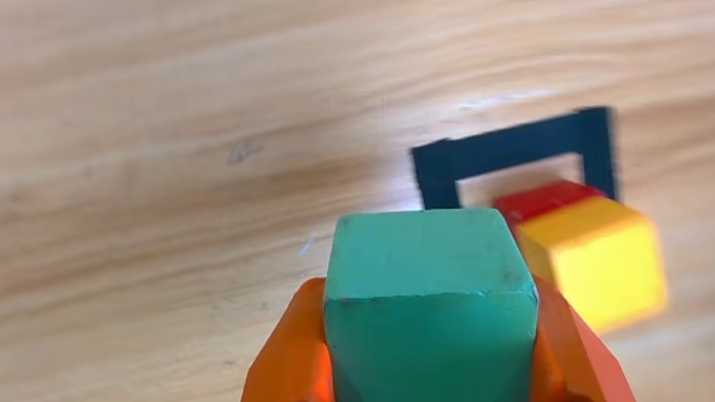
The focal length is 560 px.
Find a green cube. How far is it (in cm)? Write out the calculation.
Location: (429, 324)
Edge pixels: (326, 328), (538, 323)
Size in the image = √((538 - 326)² + (328 - 323)²) = 212 px
Physical size ≈ 4.1 cm
Depth = focal length · physical size / size in the image = 560 · 4.1 / 212 = 10.8 cm
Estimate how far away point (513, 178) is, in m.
0.28
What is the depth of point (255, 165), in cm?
26.4
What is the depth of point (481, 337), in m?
0.11
